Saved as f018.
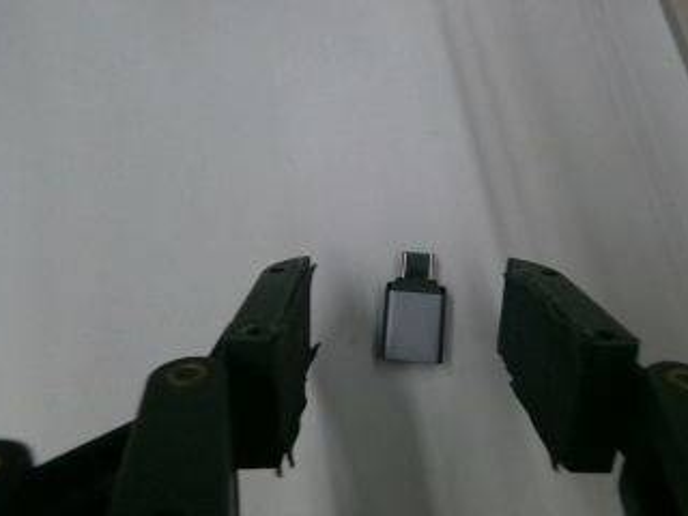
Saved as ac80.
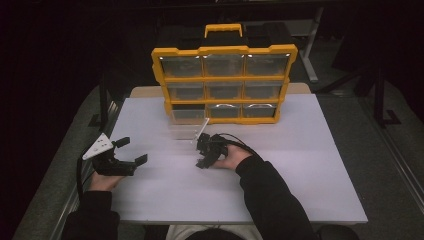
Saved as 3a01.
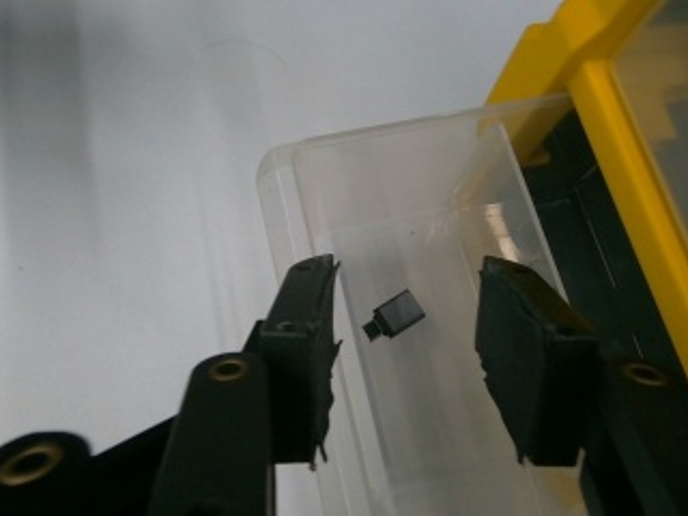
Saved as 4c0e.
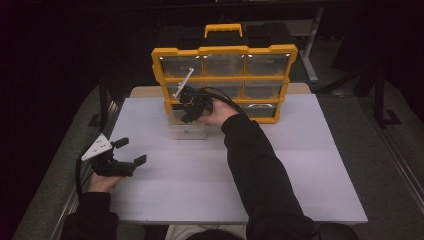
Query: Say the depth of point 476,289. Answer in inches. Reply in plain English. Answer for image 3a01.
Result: The camera is 9.3 inches from point 476,289.
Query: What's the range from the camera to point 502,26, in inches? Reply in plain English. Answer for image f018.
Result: Maybe 5.2 inches.
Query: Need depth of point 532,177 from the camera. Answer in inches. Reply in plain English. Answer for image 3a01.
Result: Maybe 8.4 inches.
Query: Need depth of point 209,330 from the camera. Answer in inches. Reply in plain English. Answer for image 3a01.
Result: I'd say 8.9 inches.
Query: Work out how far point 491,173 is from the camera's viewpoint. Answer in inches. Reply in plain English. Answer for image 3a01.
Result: 6.4 inches, roughly.
